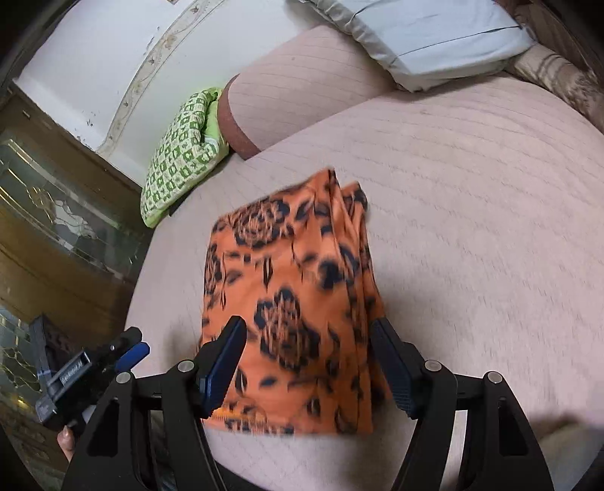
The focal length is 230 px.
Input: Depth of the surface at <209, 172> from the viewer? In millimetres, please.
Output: 635
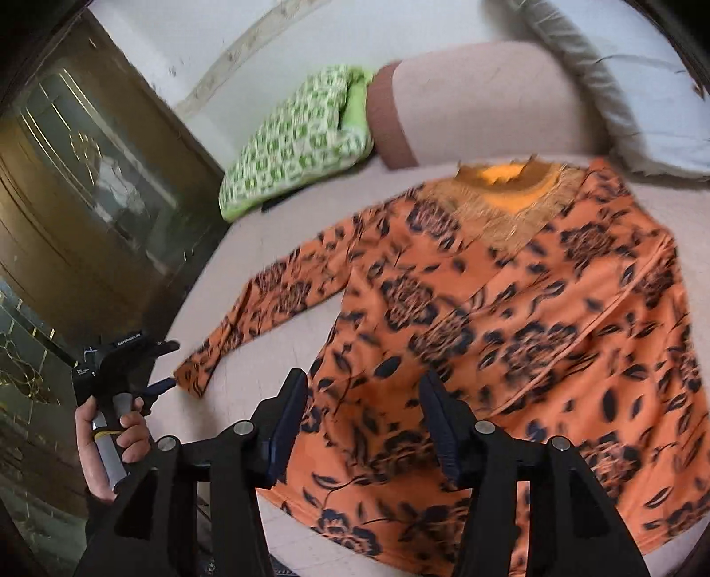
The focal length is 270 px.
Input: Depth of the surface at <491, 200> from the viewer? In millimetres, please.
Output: 324
